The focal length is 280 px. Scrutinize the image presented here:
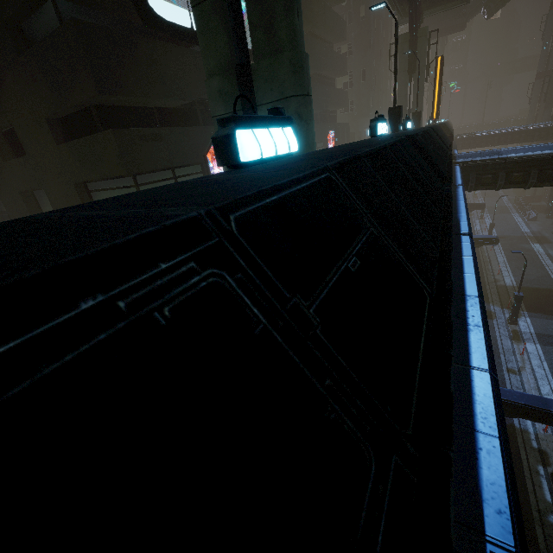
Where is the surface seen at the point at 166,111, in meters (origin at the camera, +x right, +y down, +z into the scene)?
(-5.10, -7.67, 12.81)

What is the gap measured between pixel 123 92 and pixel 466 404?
12.7 metres

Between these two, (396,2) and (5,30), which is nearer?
(5,30)

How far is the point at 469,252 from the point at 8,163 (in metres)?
20.4

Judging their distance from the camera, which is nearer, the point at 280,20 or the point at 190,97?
the point at 280,20

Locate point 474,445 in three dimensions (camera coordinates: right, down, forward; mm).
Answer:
(1538, 1310, 2145)

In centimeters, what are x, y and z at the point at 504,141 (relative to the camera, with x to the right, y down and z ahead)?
(3018, -1793, 3666)

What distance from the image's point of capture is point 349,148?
3.10 meters

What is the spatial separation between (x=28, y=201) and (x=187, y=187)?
64.9 ft

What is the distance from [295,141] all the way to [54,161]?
544 inches

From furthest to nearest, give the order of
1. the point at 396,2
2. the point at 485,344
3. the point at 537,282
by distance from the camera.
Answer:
the point at 537,282
the point at 396,2
the point at 485,344

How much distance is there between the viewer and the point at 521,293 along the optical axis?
1953 cm

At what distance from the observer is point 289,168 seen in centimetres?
167

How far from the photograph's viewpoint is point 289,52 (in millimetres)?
4621

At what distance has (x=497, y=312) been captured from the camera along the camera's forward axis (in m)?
21.9

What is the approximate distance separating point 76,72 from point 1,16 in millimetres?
3957

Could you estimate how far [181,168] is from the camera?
41.5 feet

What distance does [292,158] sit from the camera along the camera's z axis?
9.32 ft

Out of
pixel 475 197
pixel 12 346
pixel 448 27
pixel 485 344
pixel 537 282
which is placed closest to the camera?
pixel 12 346

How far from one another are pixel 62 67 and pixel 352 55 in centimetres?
3578

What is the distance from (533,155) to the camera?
44.5 feet

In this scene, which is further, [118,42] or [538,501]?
[538,501]

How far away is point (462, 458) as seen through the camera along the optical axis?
2.08 m
